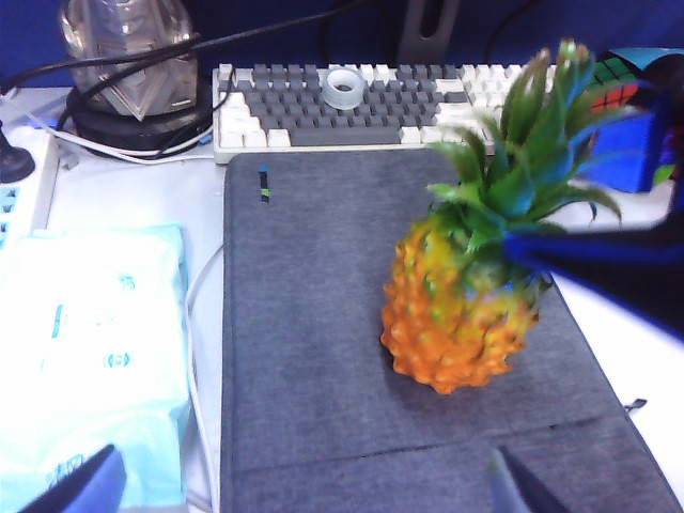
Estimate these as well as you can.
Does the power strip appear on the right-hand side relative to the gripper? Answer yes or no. no
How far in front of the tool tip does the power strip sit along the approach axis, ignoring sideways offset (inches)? 12.3 inches along the approach axis.
